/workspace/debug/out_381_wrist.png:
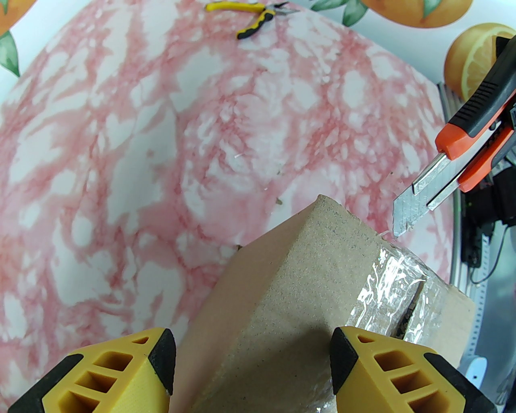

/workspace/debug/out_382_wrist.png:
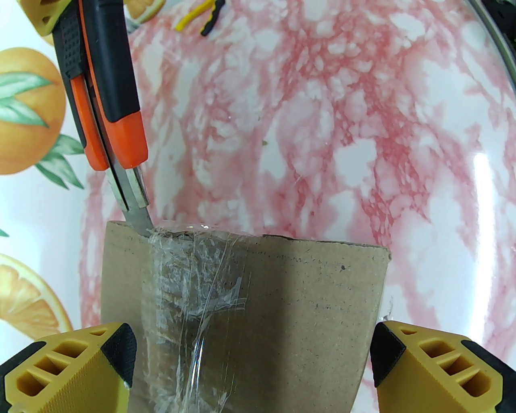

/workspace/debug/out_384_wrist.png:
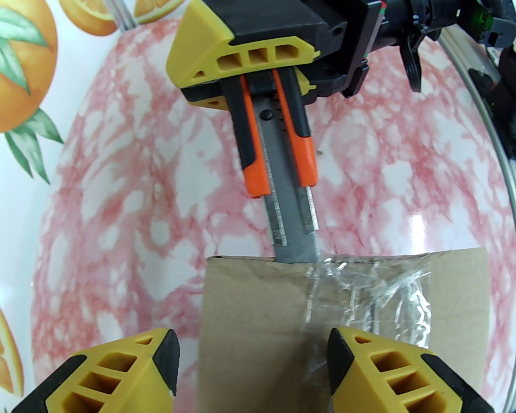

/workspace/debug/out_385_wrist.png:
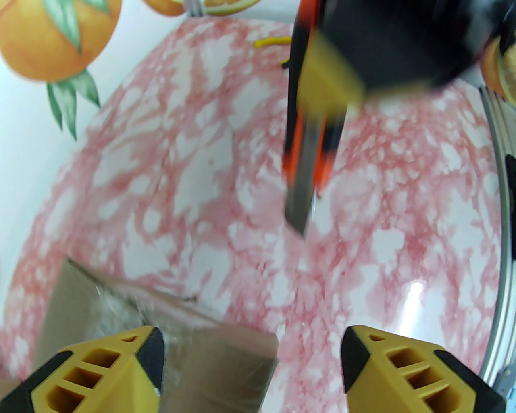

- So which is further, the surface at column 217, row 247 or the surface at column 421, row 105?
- the surface at column 421, row 105
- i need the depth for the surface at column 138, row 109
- 40.0 cm
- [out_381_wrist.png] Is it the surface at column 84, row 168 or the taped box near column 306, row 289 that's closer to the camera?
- the taped box near column 306, row 289
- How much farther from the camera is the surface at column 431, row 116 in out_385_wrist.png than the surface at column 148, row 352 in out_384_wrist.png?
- 27.5 cm
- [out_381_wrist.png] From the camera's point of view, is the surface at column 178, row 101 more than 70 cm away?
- no
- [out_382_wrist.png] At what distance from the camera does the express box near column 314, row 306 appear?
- 8.8 cm
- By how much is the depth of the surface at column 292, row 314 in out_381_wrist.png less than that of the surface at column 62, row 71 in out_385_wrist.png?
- 22.9 cm
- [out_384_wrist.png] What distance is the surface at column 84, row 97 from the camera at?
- 41.3 cm
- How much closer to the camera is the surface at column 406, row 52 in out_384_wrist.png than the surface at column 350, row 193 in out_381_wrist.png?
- 18.8 cm
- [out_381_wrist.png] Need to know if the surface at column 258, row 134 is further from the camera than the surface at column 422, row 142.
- no
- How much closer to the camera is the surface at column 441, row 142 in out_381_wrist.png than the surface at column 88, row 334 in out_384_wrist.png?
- 17.7 cm
